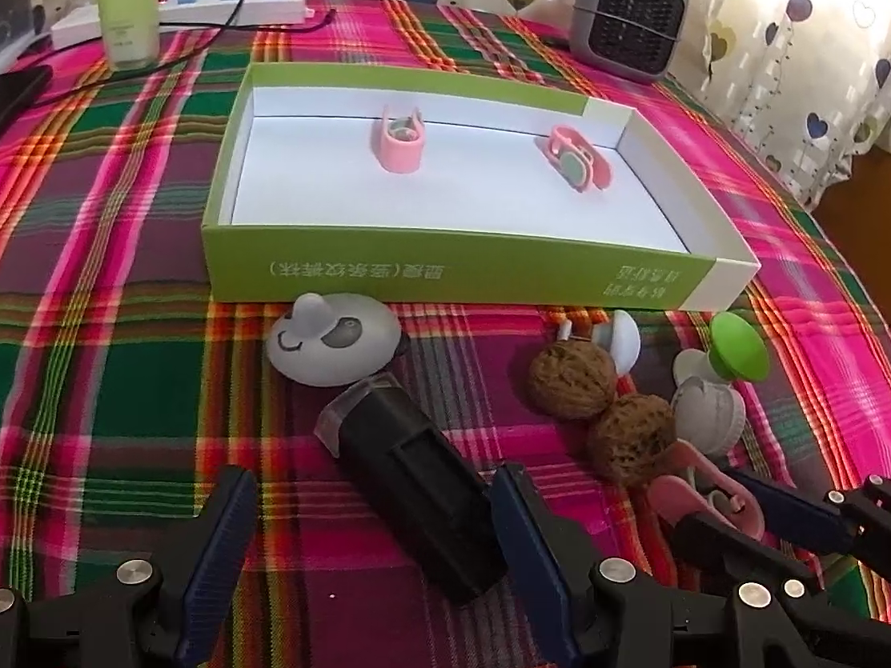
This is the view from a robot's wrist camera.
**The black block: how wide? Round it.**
0.03 m

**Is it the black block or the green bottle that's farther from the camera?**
The green bottle

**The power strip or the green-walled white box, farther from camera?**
The power strip

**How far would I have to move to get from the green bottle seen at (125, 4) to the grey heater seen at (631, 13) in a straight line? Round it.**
0.44 m

